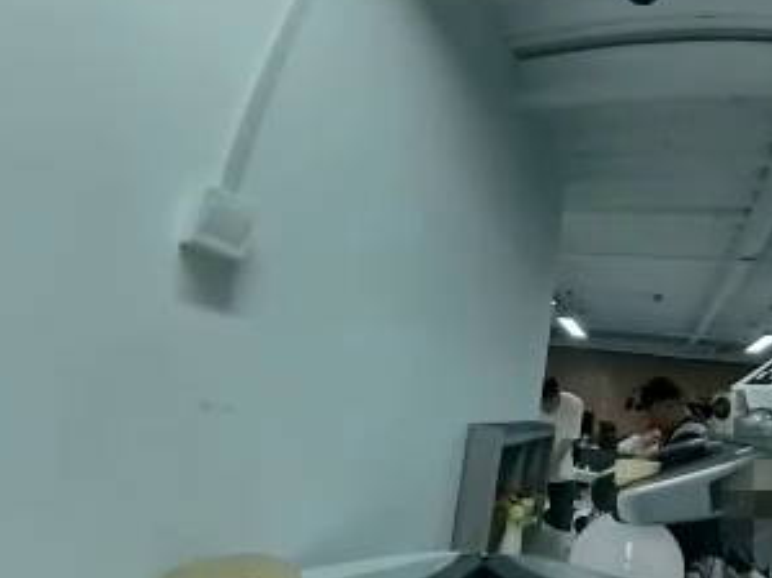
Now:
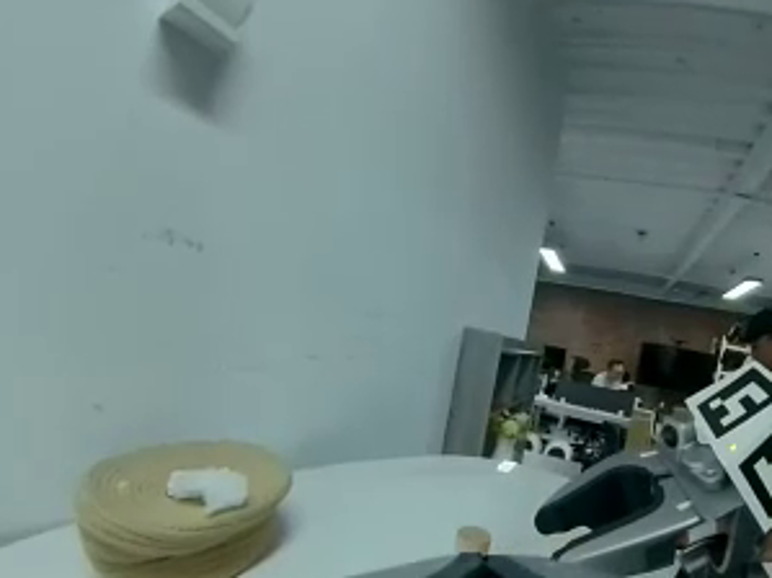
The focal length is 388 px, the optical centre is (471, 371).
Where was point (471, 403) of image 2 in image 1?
[477, 495]
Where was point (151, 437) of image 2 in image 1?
[197, 551]
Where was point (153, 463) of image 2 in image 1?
[202, 575]
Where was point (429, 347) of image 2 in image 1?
[433, 449]
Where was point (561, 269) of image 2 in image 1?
[583, 335]
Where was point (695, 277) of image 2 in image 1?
[716, 334]
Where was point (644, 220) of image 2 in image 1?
[657, 286]
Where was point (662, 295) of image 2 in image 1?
[685, 353]
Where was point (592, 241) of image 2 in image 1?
[610, 307]
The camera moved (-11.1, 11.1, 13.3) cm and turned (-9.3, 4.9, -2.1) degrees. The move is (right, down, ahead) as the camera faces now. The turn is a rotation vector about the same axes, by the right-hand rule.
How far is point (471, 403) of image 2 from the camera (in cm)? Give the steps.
In image 1: (477, 495)
Lens distortion: small
With the camera's turn undone = (477, 495) rotated by (9.3, -4.9, 2.1) degrees = (441, 428)
Parallax in x = 441 - 471 = -30 px
Pixels from centre = 441 - 471 = -30 px
Depth = (focal length × move right - pixels from centre × move ahead) / parallax = (388 × (-11.1) - (-30) × 13.3) / (-30) = (-4306.8 - (-399)) / (-30) = -3907.8 / (-30) = 130.3 cm
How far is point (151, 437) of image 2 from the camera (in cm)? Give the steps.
In image 1: (197, 551)
Lens distortion: too large to triangulate
Depth ≈ 39.0 cm
